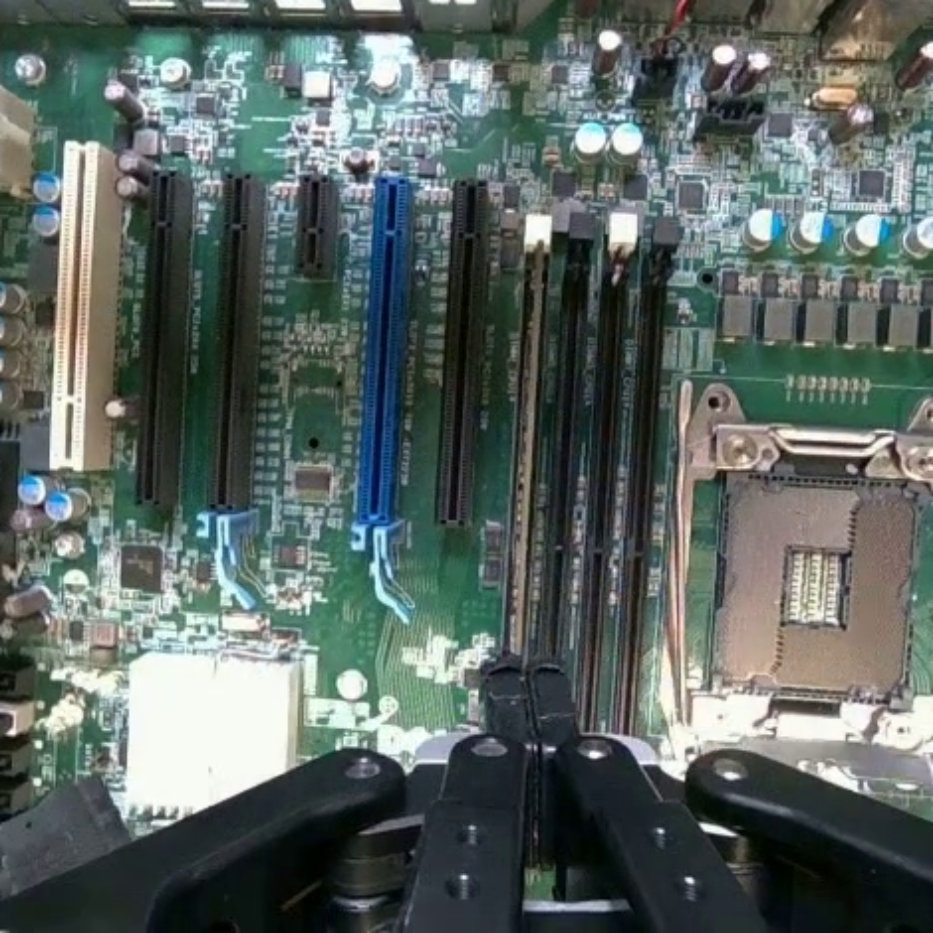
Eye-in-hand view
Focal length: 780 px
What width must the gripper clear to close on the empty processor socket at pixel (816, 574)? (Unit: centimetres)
~4.8 centimetres.
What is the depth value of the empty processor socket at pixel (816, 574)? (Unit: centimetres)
~20.2 centimetres.
